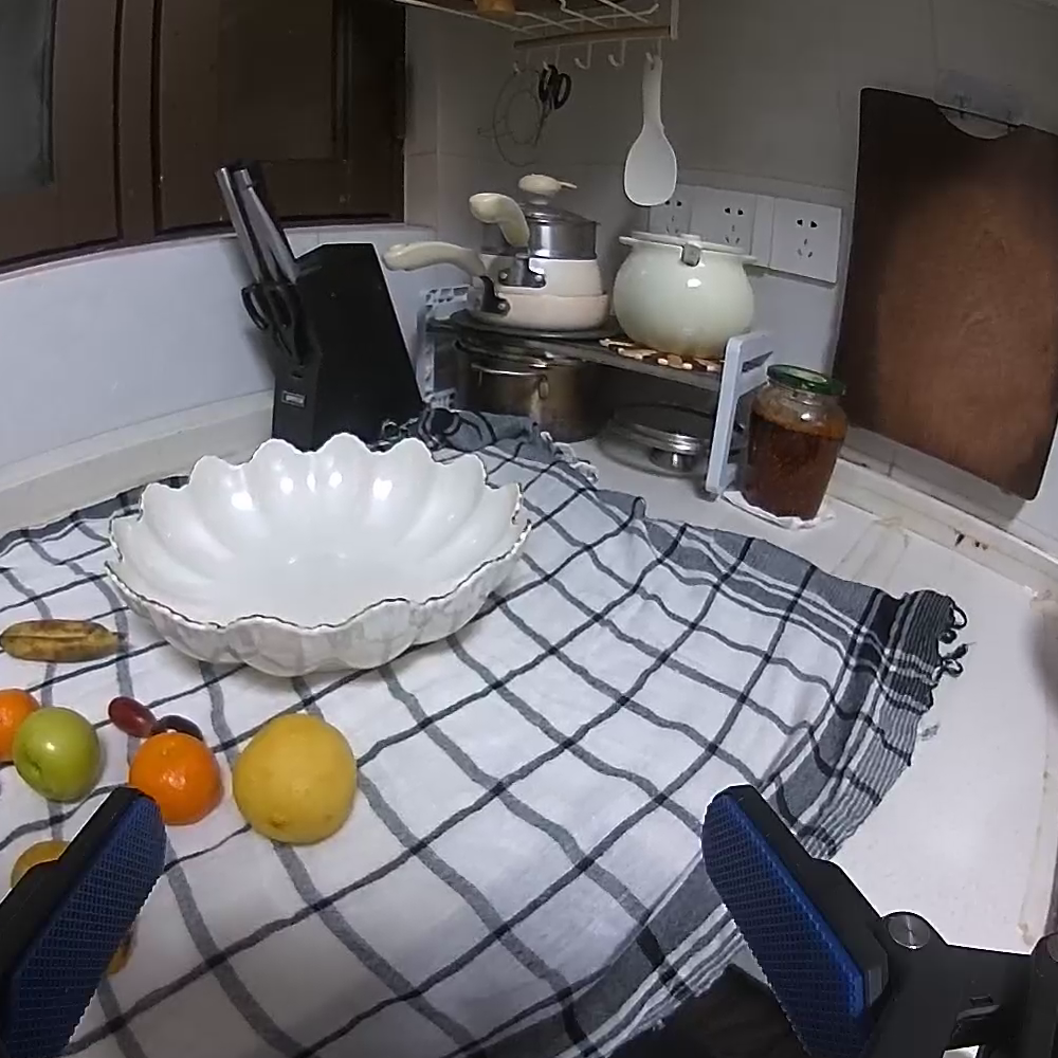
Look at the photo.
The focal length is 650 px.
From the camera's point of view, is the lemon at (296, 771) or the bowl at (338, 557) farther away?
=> The bowl
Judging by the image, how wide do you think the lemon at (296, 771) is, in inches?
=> 2.1 in
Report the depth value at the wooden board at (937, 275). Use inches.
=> 17.8 in
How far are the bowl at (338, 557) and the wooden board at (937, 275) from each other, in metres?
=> 0.658 m
